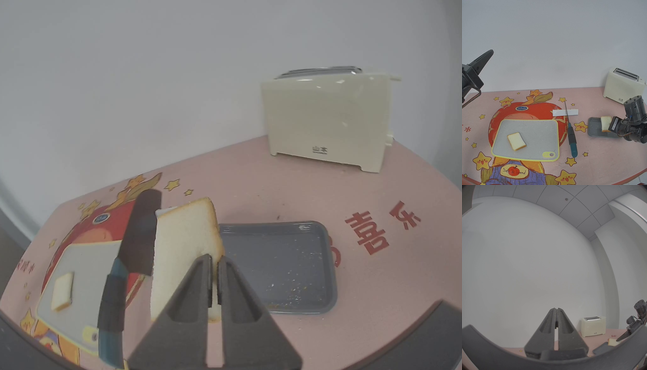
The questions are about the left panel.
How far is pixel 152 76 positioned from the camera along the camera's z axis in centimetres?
28.8

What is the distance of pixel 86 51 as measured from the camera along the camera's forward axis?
190 millimetres

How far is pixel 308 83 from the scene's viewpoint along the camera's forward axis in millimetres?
196

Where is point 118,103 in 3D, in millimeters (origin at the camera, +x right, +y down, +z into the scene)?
(-253, -183, 295)

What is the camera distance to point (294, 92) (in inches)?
8.27

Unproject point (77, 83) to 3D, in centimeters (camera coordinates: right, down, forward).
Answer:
(-32.4, -21.5, 22.1)

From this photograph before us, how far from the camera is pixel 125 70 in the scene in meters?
0.255

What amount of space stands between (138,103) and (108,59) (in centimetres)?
11.7

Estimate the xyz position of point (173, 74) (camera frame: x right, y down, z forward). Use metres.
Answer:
(-0.125, -0.246, 0.304)

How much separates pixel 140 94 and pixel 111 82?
2.81 inches

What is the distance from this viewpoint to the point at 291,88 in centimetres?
20.9

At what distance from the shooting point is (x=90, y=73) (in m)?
0.224

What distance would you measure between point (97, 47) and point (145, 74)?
0.401 feet

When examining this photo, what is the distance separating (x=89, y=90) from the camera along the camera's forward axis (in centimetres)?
24.5

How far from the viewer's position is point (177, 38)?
25.4 centimetres

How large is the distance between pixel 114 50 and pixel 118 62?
28mm
